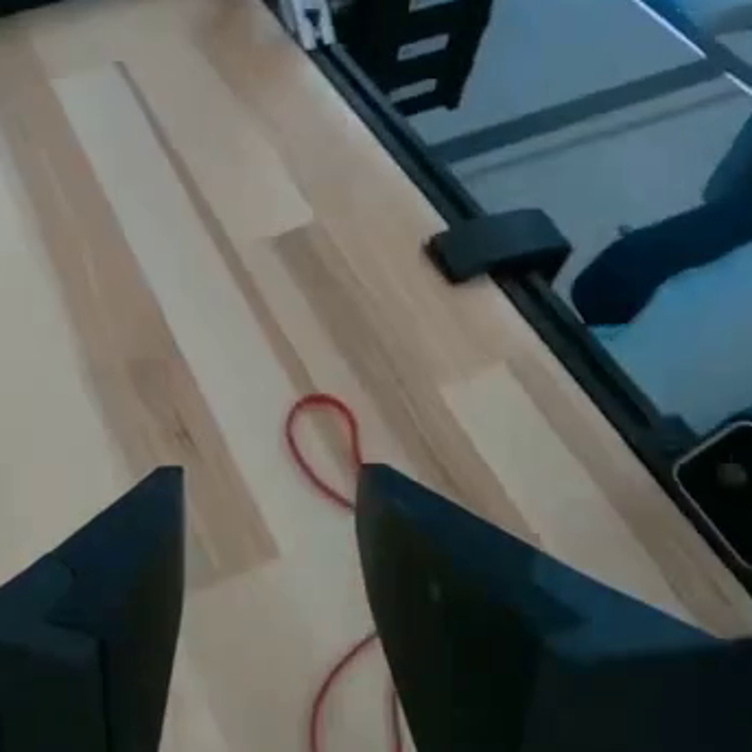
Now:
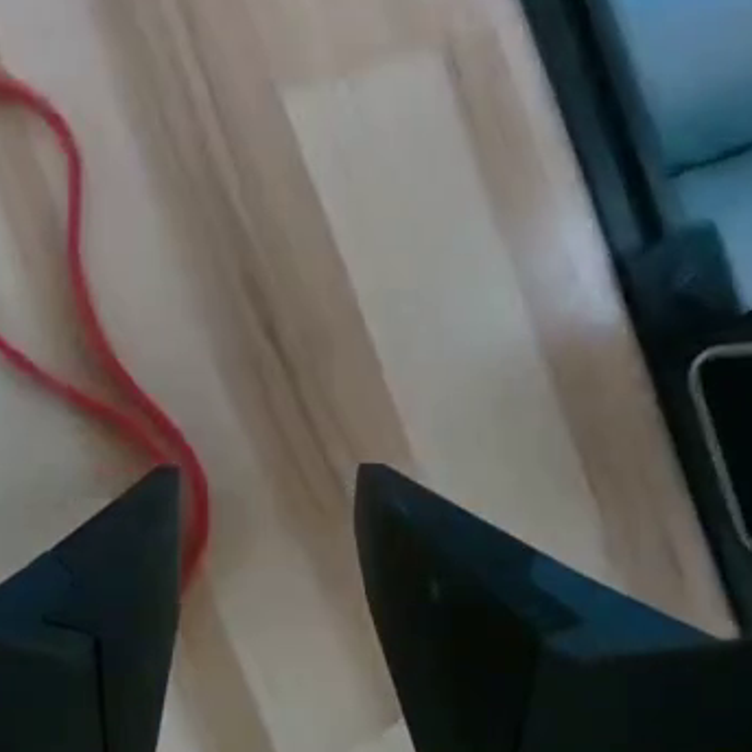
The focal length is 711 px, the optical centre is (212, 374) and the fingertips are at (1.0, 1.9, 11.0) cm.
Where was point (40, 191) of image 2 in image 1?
[340, 435]
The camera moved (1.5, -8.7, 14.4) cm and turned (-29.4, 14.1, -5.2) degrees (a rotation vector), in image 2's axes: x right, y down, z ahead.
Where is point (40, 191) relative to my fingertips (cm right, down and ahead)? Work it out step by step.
Match in image 1: (340, 435)
Lens distortion: small
Without the rotation = (340, 435) rotated by (29.4, -14.1, 5.2) degrees = (175, 55)
Shift in y = 55 − 191 = -136 px
Pixels from centre = 55 − 374 = -319 px
Depth = (focal length × move down − pixels from centre × move ahead) / shift = (711 × (-8.7) − (-319) × 14.4) / (-136) = (-6185.7 − (-4593.6)) / (-136) = -1592.1 / (-136) = 11.7 cm
Right of the camera = (x − centre x) × depth / focal length = (40 − 212) × 11.7 / 711 = -2.8 cm
Down from the camera = (y − centre y) × depth / focal length = (191 − 374) × 11.7 / 711 = -3.0 cm
Offset = (right, down, depth) − fingertips = (-2.8, -3.0, 11.7) − (1.0, 1.9, 11.0) = (-3.8, -4.9, 0.7) cm
Would the fingertips close on that exact spot? no
